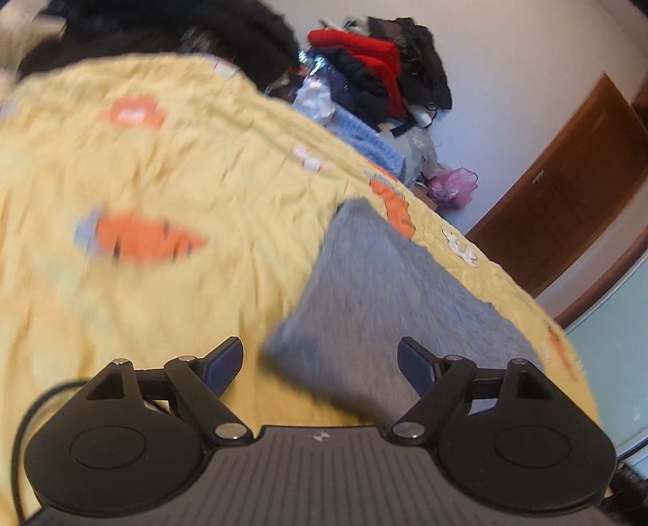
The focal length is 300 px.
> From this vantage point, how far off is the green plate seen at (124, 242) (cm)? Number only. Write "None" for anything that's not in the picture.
None
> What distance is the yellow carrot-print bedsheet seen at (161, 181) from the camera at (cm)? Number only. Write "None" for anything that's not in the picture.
22.7
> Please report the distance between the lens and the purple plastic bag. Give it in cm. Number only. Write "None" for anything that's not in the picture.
182.8
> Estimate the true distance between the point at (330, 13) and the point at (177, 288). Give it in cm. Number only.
255.3
